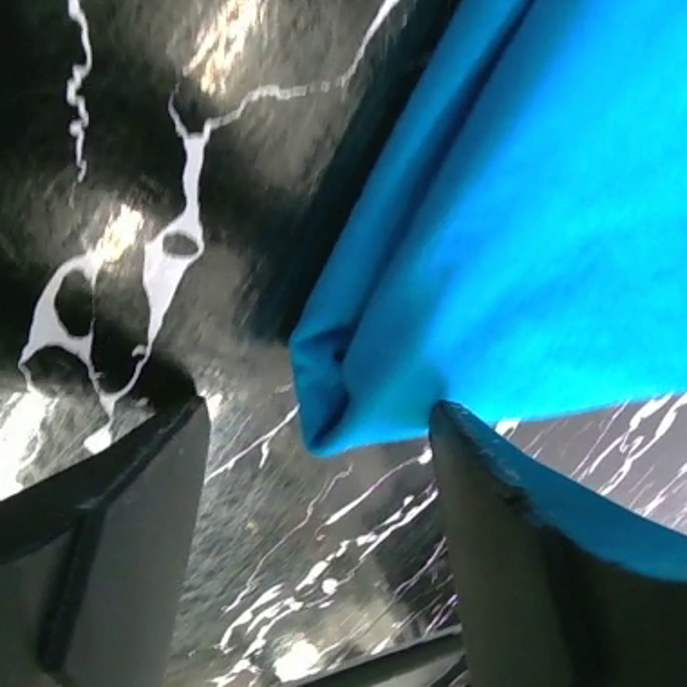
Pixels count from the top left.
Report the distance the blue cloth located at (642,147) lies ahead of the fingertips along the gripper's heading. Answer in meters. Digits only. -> 0.040
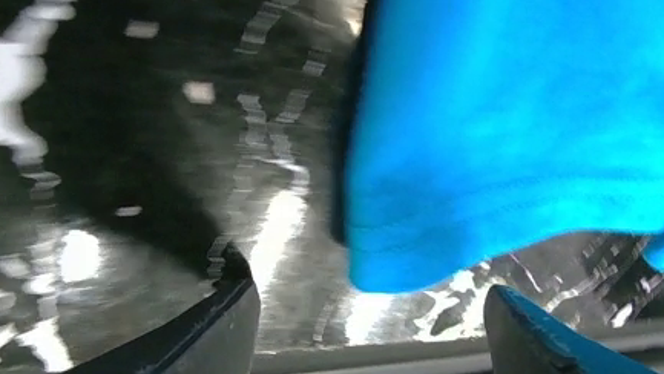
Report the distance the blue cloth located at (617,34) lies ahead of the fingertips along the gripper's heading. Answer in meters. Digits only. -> 0.032
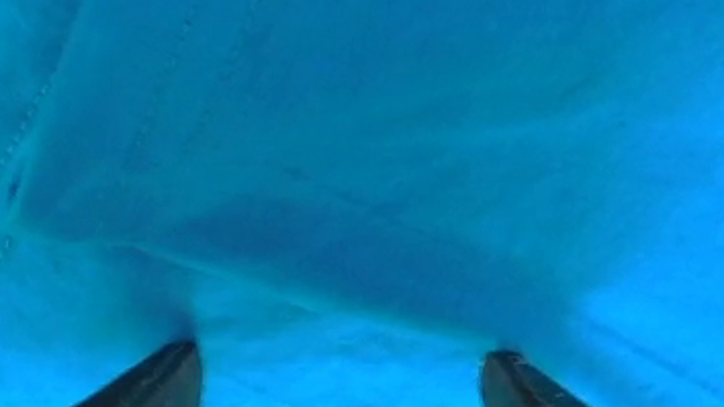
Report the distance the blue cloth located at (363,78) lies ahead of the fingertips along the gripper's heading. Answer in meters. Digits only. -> 0.016
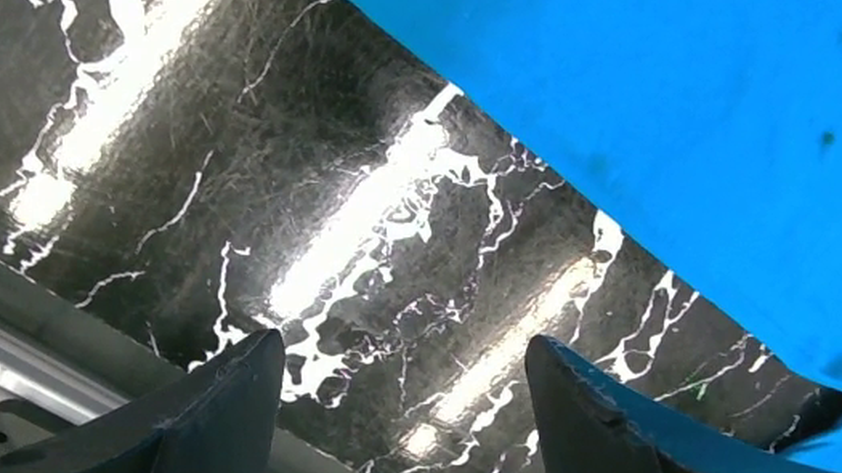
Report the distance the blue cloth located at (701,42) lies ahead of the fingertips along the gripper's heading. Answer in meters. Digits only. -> 0.161
